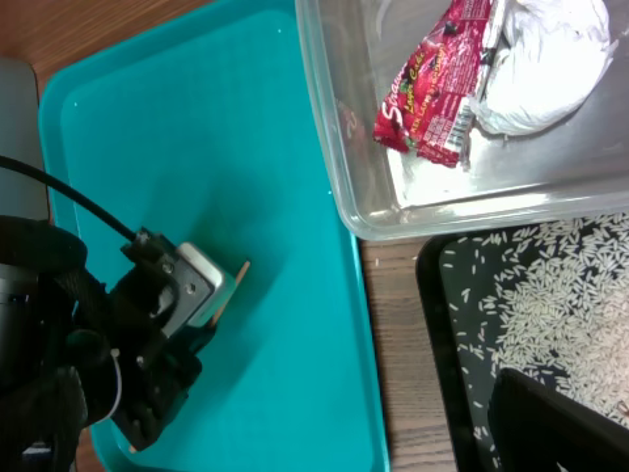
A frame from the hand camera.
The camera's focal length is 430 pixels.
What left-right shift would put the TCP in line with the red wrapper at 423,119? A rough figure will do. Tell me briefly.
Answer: Looks like 9cm to the right.
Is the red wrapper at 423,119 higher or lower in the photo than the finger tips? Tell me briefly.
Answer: In the photo, the red wrapper at 423,119 appears higher than the finger tips.
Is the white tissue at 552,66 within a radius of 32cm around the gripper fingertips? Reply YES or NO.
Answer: YES
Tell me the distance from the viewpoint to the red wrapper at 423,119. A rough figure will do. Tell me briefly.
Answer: 27cm.
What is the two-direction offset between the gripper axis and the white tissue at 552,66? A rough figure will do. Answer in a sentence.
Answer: It's 14cm to the right and 6cm up in the gripper's frame.
